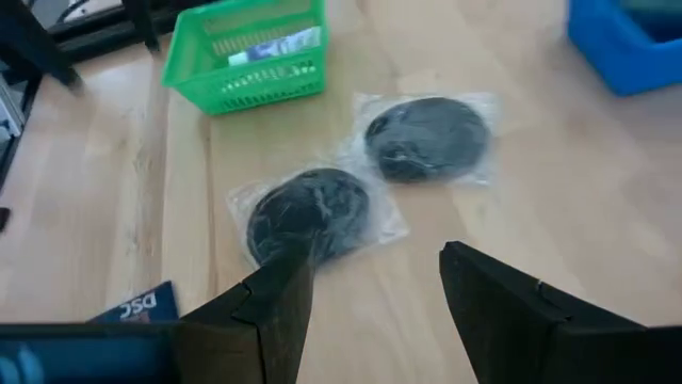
Q1. Quick check: width of the round dark grey disc located at <427, 138>, in inches? No need to be exact.
A1. 4

Q2. distance camera the round dark grey disc located at <427, 138>
Use inches. No need to be exact.
A2. 11

